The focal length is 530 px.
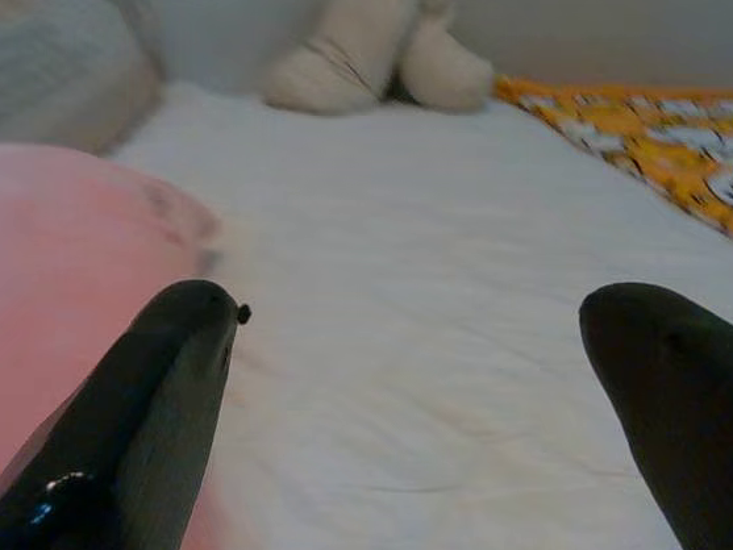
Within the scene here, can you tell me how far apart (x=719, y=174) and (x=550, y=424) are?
65.0cm

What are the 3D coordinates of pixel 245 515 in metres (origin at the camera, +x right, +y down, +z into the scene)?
(-0.066, 0.130, 0.294)

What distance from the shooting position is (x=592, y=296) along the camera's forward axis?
0.101 metres

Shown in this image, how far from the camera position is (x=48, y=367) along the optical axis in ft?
0.702

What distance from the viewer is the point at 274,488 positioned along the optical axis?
0.310 meters

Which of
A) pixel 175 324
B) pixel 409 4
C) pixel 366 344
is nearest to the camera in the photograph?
pixel 175 324

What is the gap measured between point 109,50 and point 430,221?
0.611m

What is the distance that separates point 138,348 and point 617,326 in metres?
0.077

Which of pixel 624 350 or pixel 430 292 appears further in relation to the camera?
pixel 430 292

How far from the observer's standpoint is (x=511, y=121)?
1.019 metres

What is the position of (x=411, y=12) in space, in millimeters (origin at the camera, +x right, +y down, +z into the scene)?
(85, -502, 1009)

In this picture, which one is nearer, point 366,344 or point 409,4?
point 366,344

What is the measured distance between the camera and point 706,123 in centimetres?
106.7

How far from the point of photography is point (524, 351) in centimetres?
42.9

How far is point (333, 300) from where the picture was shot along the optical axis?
1.573ft

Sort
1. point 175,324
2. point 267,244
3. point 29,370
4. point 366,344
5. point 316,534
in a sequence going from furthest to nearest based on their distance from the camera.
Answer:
point 267,244 > point 366,344 > point 316,534 > point 29,370 > point 175,324

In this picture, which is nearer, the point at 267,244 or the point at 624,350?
the point at 624,350

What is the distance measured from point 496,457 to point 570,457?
48 mm

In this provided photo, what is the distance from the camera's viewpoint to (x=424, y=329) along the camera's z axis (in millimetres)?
449

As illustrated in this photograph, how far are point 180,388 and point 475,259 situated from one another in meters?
0.505

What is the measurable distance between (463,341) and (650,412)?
1.170 feet

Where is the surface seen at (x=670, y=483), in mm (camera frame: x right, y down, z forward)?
(45, 31, 80)

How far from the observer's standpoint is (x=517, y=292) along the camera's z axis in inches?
19.92
